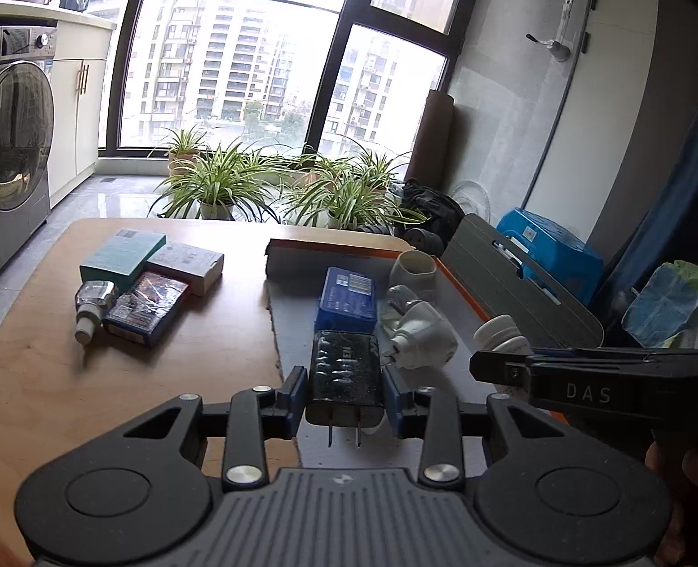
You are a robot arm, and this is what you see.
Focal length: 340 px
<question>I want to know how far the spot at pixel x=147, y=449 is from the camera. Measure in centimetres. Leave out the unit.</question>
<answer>6.1</answer>
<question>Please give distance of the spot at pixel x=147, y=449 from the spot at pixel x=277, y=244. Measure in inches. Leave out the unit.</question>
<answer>12.9</answer>
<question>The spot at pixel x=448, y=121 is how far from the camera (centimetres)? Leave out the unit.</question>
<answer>163.6</answer>
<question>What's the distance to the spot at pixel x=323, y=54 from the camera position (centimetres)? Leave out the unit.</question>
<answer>154.5</answer>
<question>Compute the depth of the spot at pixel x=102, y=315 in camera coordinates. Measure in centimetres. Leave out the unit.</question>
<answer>24.1</answer>
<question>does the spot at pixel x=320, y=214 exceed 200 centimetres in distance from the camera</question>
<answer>No.</answer>
